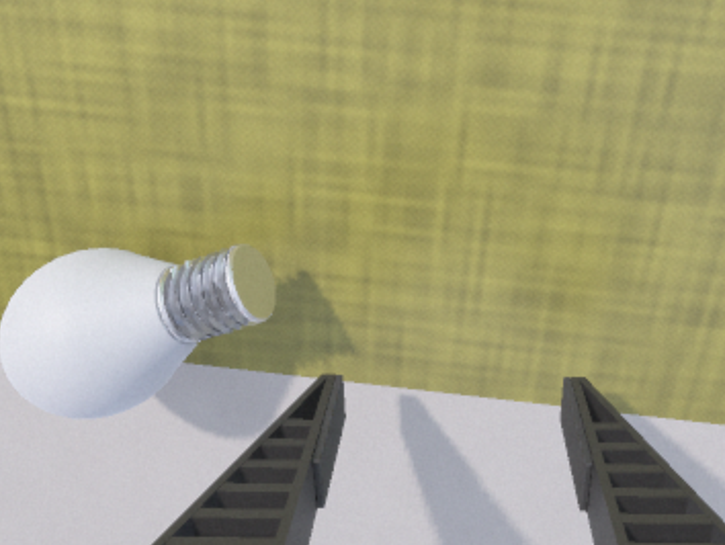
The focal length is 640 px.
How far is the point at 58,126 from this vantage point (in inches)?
5.78

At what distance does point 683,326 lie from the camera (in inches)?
5.54

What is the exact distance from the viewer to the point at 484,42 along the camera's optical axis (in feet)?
0.391

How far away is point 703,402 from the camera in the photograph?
149 mm

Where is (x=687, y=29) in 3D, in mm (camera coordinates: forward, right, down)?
(110, 62, -46)

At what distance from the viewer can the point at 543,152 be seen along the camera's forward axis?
0.418ft

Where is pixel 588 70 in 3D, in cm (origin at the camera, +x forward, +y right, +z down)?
(11.7, 4.5, -4.0)

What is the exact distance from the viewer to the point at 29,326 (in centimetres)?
13.3

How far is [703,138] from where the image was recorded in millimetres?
119

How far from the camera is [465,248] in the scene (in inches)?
5.59
